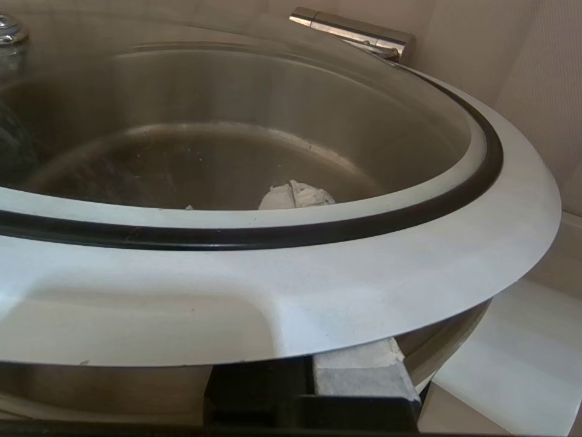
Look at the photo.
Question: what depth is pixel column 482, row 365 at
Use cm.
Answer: 15.4 centimeters

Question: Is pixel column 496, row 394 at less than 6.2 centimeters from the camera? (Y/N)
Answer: N

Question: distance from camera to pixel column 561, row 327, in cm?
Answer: 16.0 centimeters

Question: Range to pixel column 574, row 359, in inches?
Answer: 6.0 inches

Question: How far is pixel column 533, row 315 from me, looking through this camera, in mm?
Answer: 164 millimeters

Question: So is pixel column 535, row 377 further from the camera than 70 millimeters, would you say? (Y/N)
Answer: Y

